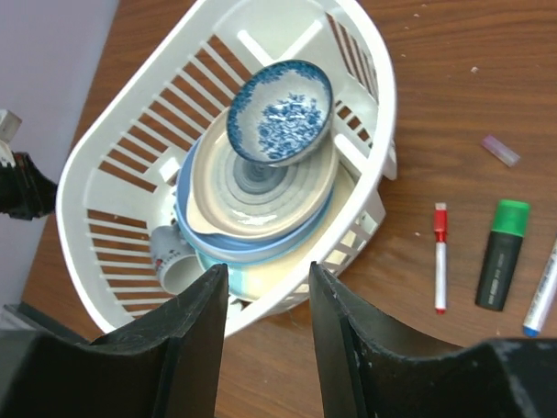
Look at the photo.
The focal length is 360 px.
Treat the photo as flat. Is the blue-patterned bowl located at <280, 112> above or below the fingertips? Above
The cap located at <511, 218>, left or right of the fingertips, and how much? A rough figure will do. Right: 23 centimeters
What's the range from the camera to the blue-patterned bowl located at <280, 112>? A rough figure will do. 42 centimeters
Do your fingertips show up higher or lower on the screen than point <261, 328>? Higher
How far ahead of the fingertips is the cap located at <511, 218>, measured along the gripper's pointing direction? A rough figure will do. 14 centimeters
